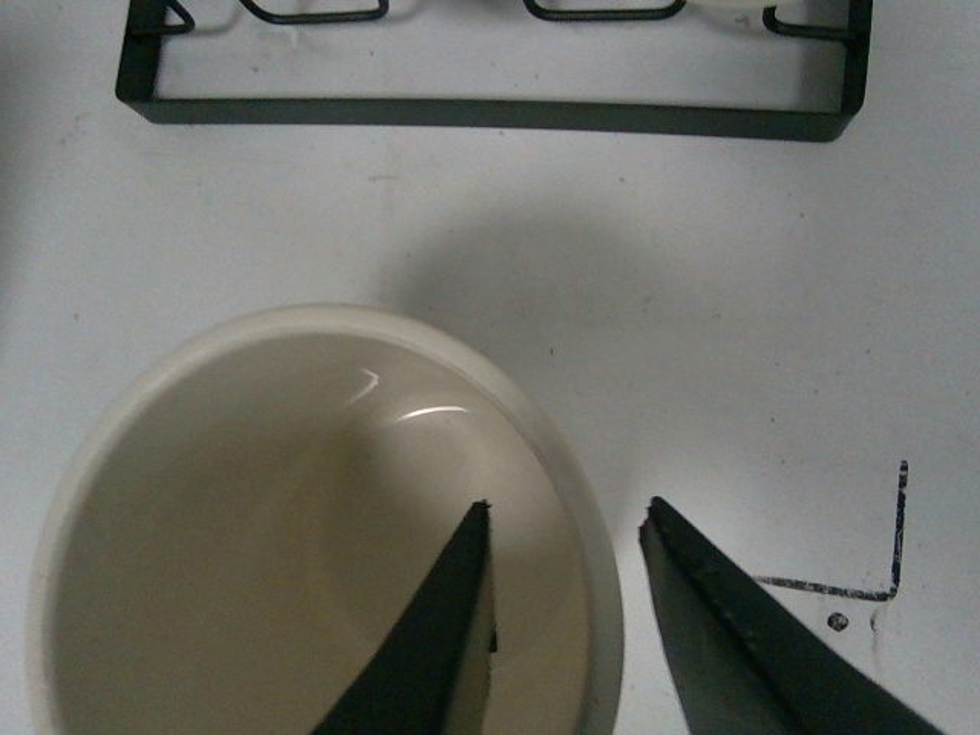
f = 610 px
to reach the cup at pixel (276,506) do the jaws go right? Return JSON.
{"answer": false}
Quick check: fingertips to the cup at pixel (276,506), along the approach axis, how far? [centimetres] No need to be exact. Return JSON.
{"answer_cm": 4}
